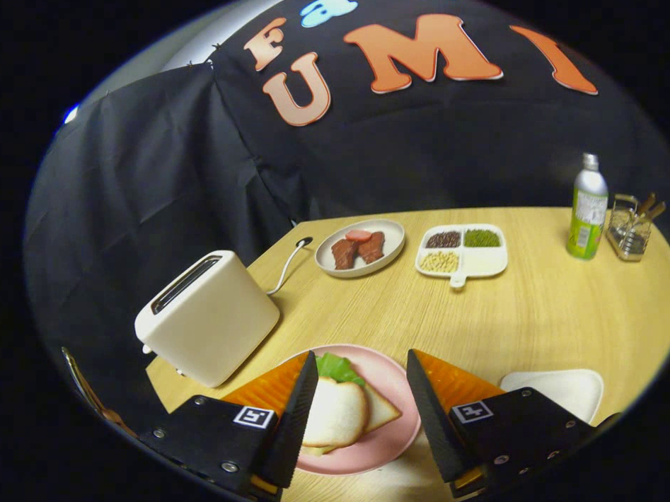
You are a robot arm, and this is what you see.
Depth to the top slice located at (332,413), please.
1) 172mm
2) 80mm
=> 1)
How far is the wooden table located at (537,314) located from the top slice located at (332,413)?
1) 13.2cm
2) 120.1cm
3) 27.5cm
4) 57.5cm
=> 3)
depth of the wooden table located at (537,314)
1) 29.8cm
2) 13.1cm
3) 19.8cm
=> 3)
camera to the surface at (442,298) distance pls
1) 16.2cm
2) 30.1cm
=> 2)
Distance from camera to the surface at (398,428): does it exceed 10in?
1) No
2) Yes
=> 1)
